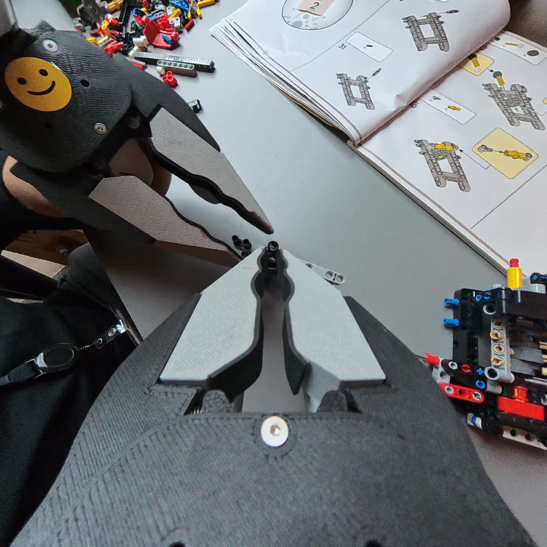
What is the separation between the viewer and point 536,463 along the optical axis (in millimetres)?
155

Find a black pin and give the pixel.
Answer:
(272, 257)

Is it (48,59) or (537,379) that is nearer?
(48,59)

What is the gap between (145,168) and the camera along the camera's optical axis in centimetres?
16.3

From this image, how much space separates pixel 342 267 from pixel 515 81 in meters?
0.24

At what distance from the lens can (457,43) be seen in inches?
8.54

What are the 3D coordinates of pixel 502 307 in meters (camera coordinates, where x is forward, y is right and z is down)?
(0.139, 0.139, 0.020)

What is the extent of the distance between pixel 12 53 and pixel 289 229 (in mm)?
191

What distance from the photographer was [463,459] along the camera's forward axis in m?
0.05

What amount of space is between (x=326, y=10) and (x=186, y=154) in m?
0.30

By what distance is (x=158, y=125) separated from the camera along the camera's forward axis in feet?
0.45

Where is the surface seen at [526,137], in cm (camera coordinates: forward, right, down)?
(20.2, 22.2, -12.0)

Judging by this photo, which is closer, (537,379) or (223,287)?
(223,287)

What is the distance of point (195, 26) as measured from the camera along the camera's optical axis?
12.19 inches

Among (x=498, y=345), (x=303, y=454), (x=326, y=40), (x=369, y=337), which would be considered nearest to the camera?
(x=303, y=454)

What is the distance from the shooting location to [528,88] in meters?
0.21

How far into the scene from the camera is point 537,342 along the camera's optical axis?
0.487 feet

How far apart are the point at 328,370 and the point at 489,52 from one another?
35.0cm
